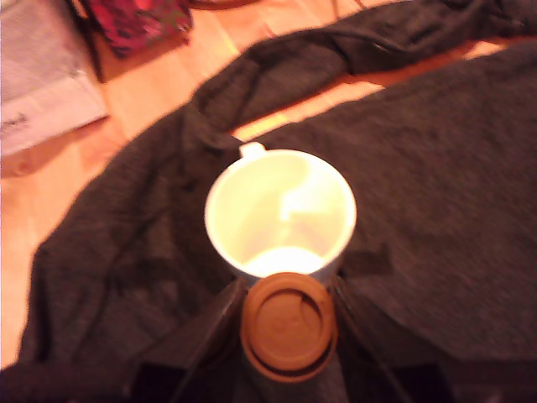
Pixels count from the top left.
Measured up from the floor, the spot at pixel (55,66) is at 6.3 cm.
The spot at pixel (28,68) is 7.2 cm above the floor.
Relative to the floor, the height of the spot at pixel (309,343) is 15.2 cm.
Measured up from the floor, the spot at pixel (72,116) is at 1.8 cm.
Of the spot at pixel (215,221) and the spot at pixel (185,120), the spot at pixel (215,221) is higher.
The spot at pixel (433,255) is 0.0 cm above the floor.
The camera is 25.7 cm above the floor.
